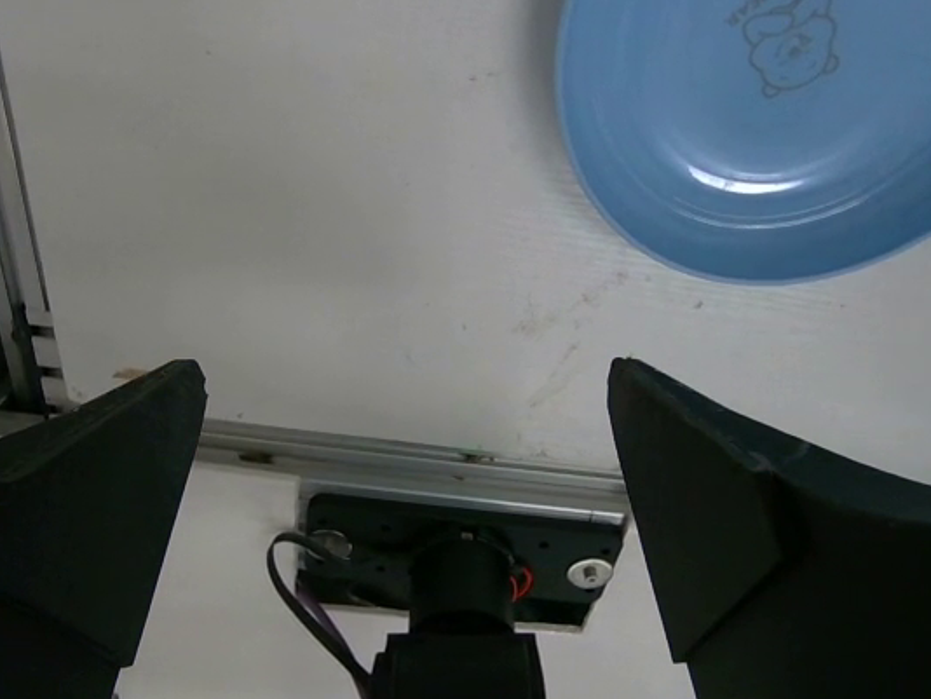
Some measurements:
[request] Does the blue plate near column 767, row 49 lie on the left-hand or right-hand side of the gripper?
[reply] Right.
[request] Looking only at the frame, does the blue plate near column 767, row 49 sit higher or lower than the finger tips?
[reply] Higher.
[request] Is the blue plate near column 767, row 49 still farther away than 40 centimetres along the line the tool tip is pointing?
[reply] No.
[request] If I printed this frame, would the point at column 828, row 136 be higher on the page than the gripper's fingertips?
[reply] Yes.
